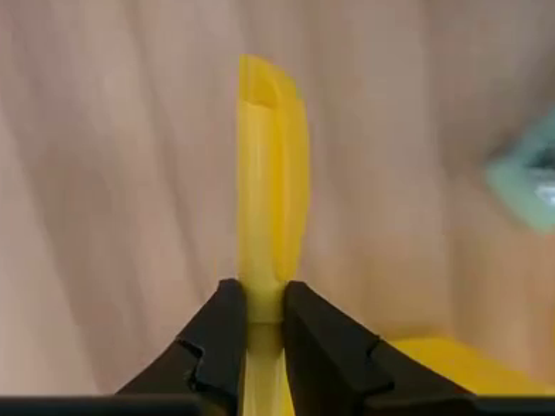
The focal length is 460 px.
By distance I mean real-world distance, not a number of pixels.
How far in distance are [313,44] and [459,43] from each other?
0.157 feet

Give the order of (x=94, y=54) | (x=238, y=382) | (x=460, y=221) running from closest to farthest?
1. (x=238, y=382)
2. (x=94, y=54)
3. (x=460, y=221)

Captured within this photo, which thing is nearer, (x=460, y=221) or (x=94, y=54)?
(x=94, y=54)

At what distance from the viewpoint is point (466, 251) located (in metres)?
0.177

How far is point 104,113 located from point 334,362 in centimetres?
11.9

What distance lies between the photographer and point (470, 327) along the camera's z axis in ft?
0.605

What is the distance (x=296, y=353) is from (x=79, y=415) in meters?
0.061

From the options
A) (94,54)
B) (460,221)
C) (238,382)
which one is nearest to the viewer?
(238,382)

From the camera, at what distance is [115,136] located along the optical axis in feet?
0.503

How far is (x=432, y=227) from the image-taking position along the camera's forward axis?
173 mm

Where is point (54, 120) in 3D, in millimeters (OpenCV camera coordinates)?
(-76, -30, 150)

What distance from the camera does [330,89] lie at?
0.519 ft

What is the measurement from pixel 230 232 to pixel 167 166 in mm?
32

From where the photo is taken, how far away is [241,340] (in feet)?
0.247

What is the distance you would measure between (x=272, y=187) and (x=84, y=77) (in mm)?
83

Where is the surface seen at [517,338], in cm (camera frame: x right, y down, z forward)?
(9.2, 5.1, 18.8)

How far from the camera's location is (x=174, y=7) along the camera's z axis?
14.7 cm

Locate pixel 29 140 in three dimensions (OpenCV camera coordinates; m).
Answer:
(-0.085, -0.023, 0.150)

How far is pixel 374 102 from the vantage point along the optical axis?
0.527ft

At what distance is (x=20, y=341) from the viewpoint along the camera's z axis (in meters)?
0.166

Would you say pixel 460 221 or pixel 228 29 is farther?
pixel 460 221

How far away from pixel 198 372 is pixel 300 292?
4.1cm
